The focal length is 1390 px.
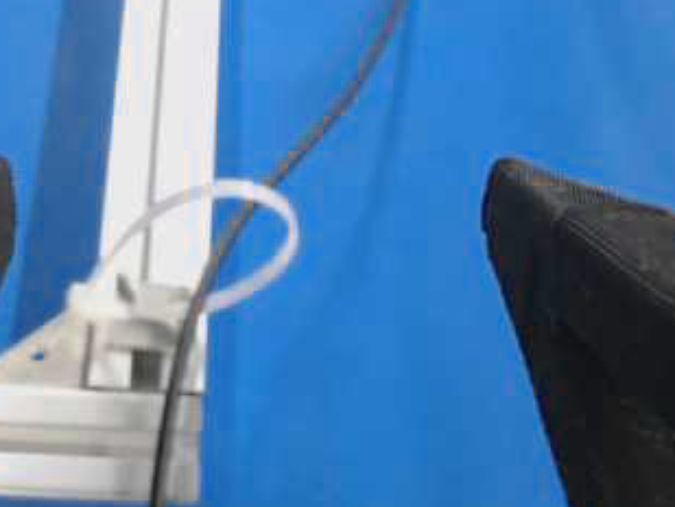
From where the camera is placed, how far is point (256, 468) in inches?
14.70

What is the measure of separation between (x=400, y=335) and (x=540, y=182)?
26.4 centimetres

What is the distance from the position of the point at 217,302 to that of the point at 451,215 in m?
0.107

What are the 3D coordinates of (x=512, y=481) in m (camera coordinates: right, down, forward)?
(0.047, 0.061, 0.383)

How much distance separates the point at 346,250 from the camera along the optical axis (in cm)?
42.2

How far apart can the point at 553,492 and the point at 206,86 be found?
0.157 meters

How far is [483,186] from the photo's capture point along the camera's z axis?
0.446 meters

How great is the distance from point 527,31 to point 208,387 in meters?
0.188

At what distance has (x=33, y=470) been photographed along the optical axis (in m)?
0.332

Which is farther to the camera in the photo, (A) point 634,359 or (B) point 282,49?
(B) point 282,49

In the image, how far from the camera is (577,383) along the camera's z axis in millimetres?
136

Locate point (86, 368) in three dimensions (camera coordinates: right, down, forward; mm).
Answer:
(-64, 29, 353)

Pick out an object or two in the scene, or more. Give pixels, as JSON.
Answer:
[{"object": "wire", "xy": [315, 134]}]

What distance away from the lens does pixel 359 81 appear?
45.8 centimetres

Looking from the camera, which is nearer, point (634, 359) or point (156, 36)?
point (634, 359)

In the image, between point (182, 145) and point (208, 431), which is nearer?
point (208, 431)

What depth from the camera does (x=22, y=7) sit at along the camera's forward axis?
1.518 feet

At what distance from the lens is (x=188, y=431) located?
13.65 inches
